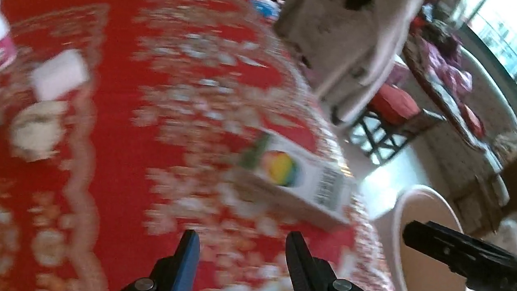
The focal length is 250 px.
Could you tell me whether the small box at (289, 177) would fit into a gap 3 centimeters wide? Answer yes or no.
no
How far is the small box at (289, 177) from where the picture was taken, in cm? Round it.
The small box at (289, 177) sits about 20 centimeters away.
